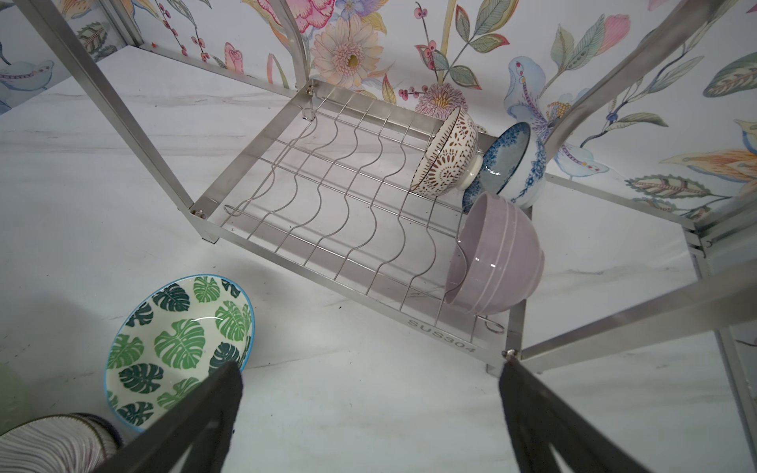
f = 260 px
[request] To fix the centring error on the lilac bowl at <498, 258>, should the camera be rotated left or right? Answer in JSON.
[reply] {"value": "right"}
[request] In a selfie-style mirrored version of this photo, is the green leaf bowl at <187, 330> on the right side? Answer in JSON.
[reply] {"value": "yes"}
